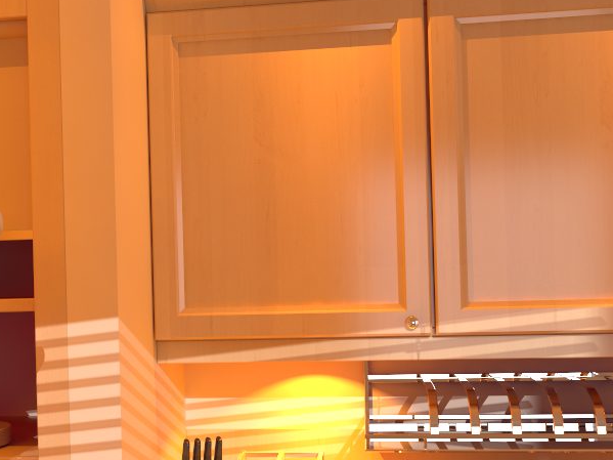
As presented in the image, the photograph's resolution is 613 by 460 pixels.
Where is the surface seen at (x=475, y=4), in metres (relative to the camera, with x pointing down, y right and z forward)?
(-0.46, 0.35, 1.94)

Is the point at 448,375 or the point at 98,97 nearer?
the point at 98,97

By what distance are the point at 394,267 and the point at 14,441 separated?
2.95ft

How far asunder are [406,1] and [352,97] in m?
0.23

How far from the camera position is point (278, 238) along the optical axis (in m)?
1.95

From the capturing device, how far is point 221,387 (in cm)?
226

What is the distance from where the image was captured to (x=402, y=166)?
1.93 meters

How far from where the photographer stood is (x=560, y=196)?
1911 mm

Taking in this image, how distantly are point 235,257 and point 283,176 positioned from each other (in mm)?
202

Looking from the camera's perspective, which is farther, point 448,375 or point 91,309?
point 448,375

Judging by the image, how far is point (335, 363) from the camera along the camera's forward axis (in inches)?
88.4

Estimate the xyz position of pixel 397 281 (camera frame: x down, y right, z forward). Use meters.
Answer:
(0.11, 0.19, 1.92)

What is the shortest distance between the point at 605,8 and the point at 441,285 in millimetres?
648

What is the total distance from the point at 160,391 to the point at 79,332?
14.4 inches

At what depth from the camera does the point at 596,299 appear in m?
1.89

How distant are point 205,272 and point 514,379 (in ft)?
2.63

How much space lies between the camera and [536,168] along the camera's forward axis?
1918 mm

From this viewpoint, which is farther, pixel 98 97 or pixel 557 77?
pixel 557 77

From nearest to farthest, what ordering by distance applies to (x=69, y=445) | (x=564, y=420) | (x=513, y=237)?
(x=69, y=445) < (x=513, y=237) < (x=564, y=420)

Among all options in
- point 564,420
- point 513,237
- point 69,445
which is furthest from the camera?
point 564,420

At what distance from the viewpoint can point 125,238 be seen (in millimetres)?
1753

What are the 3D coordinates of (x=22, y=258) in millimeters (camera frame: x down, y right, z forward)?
(74, -740, 2313)

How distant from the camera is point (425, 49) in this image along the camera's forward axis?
6.46 ft
